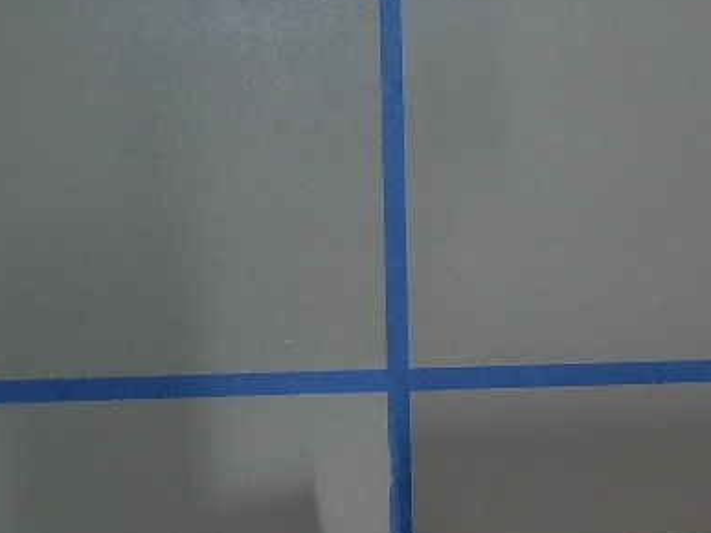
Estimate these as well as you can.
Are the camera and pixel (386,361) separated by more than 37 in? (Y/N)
N

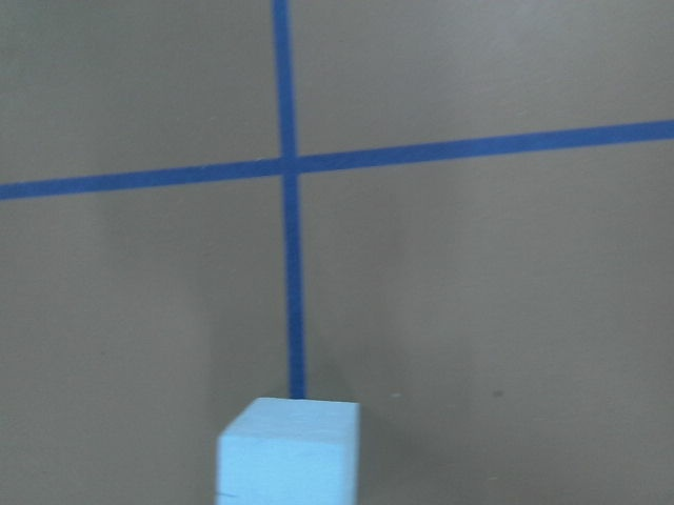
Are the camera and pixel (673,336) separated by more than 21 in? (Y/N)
N

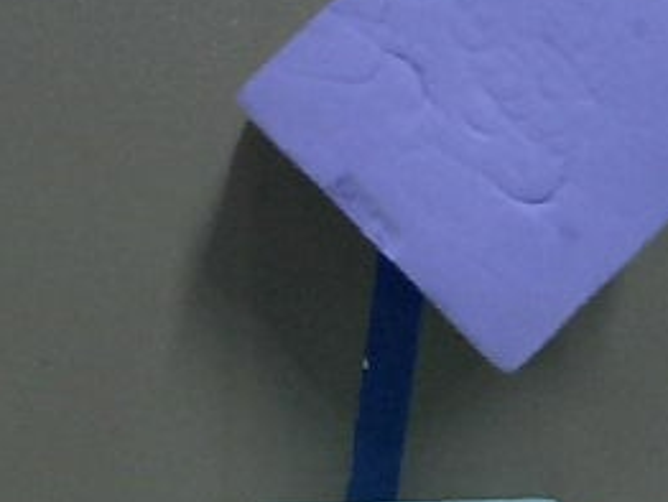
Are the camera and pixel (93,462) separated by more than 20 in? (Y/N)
N

